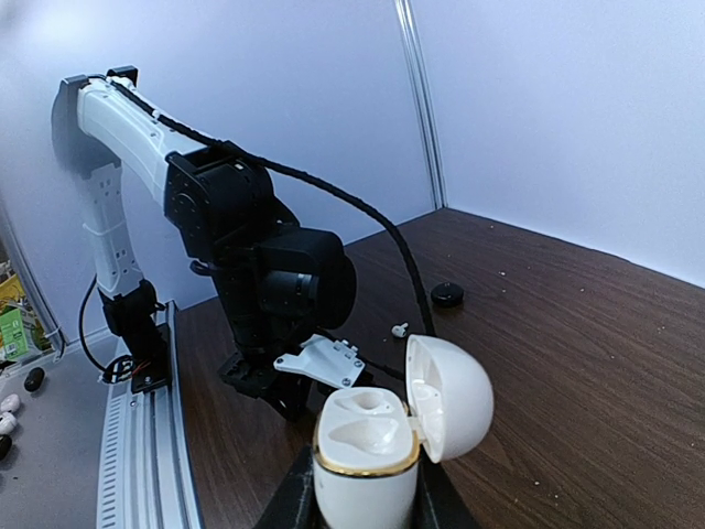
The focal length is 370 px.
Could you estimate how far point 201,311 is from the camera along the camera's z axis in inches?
27.25

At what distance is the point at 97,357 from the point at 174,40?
0.65 meters

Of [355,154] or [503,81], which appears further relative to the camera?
[355,154]

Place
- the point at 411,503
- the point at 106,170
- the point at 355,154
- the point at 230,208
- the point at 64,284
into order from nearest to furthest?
the point at 411,503
the point at 230,208
the point at 106,170
the point at 64,284
the point at 355,154

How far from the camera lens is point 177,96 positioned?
644 mm

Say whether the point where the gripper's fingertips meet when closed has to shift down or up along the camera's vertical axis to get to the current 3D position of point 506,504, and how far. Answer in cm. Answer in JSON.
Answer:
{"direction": "down", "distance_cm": 14.4}

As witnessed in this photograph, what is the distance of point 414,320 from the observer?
52.5 cm

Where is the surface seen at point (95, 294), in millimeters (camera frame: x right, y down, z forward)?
(-561, 69, 662)

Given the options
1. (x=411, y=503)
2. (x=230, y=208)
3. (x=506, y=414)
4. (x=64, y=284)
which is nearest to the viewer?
(x=411, y=503)

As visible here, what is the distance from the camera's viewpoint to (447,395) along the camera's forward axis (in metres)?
0.07

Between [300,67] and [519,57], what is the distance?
46.2cm

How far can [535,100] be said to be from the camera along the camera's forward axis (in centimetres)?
60.9

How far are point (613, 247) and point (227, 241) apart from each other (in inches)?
24.67

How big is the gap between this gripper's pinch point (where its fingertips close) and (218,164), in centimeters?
24.9

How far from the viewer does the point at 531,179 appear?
69.5cm

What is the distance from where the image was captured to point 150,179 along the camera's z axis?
0.28 meters

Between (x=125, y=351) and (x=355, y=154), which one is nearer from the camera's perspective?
(x=125, y=351)

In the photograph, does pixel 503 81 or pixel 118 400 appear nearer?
pixel 118 400

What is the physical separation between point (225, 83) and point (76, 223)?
0.42 meters

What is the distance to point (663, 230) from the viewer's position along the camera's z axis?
1.514 feet

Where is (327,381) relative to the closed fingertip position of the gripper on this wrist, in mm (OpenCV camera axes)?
(-28, 49, 222)

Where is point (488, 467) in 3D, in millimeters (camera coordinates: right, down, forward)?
(117, 183, 285)

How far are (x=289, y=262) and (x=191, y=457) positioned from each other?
0.28 m

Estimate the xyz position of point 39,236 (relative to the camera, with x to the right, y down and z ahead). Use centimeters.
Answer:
(-65.8, -5.3, 57.5)

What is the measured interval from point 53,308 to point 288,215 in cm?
68.4

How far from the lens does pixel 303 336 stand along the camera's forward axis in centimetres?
33.5

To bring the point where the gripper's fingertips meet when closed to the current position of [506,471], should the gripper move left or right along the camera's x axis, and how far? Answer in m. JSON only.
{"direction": "right", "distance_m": 0.129}
